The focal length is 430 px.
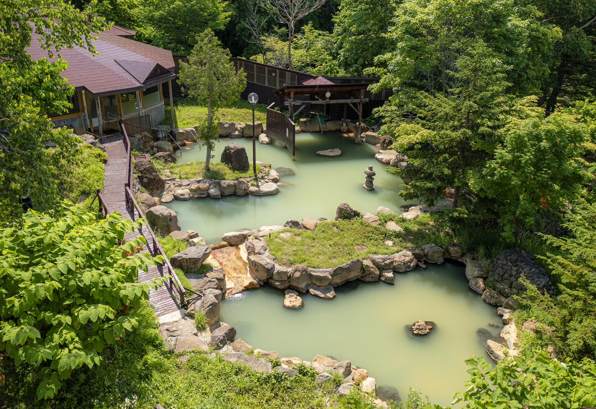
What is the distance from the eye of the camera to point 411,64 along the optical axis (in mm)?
17860

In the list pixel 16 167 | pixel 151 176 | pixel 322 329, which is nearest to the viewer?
pixel 16 167

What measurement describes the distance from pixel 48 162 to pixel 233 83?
37.7ft

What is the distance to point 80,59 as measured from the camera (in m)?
18.6

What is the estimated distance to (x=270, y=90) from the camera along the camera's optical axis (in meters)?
27.0

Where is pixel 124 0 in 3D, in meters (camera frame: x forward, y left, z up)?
(29.50, 11.80, 13.93)

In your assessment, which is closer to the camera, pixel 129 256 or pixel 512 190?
pixel 129 256

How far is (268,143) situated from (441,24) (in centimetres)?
987

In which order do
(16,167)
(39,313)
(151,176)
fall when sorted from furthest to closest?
(151,176)
(16,167)
(39,313)

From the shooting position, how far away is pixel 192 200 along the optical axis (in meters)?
16.8

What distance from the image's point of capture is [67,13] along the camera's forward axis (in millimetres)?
7368

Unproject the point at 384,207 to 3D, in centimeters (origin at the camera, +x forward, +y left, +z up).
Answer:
(1619, -326, -11)

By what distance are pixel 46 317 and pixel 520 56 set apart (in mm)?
18845

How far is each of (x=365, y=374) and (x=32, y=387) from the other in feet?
20.3

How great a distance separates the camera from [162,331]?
28.3 ft

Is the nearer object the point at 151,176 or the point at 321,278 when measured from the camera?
the point at 321,278

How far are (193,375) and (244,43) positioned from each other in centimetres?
3186

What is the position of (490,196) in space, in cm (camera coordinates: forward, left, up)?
(1207, -538, 21)

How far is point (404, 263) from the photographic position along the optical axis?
1292 centimetres

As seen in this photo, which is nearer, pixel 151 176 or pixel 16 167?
pixel 16 167

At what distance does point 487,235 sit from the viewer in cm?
1343

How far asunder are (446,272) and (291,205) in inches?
247

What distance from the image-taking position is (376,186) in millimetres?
18332
